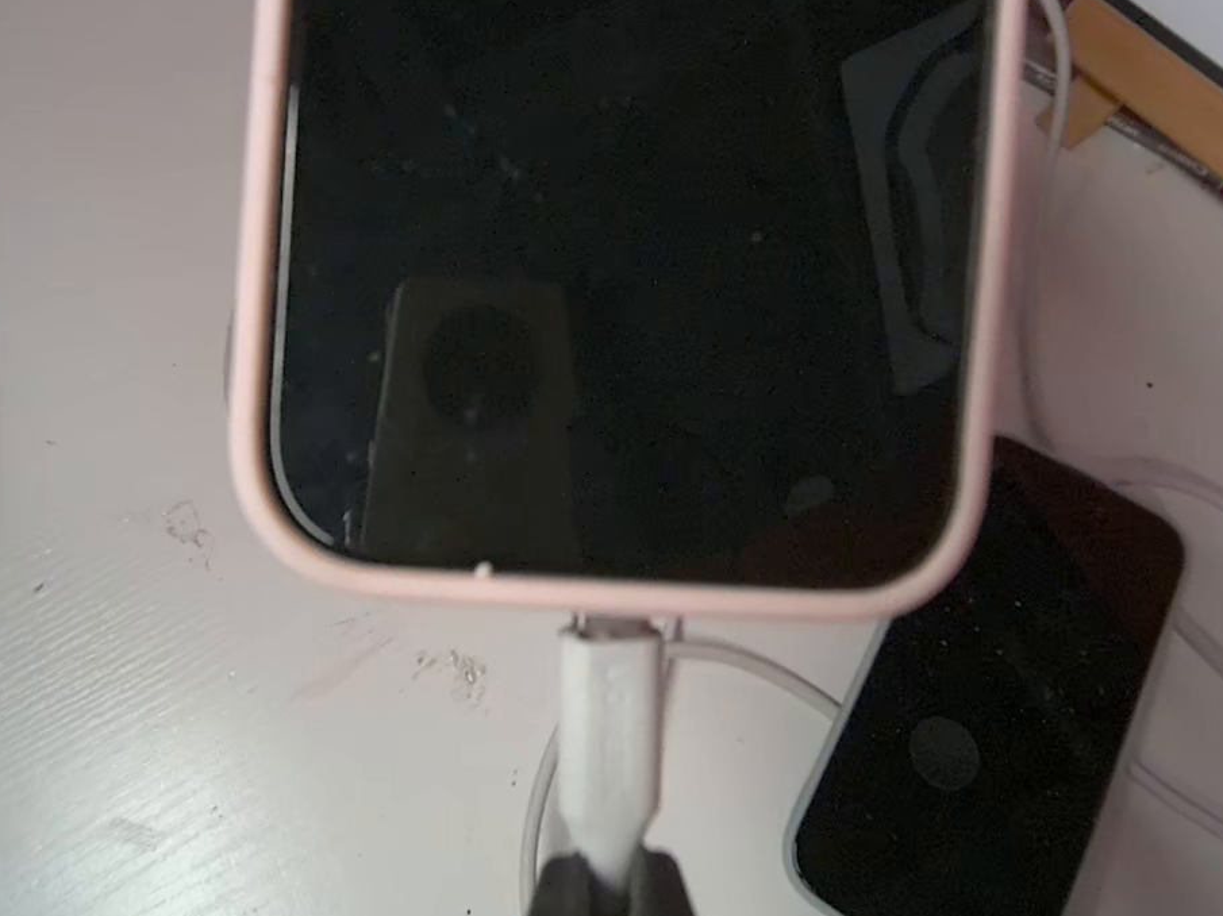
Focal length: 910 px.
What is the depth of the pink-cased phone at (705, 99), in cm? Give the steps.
True size: about 7.0 cm
Edges: (254, 78), (1014, 115)
Size in the image = sqrt((1014 - 254)^2 + (115 - 78)^2) = 761 px
Depth = focal length * true size / size in the image = 910 * 7.0 / 761 = 8.4 cm
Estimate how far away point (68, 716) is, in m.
0.289
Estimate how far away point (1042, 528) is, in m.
0.292
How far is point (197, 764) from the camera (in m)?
0.282
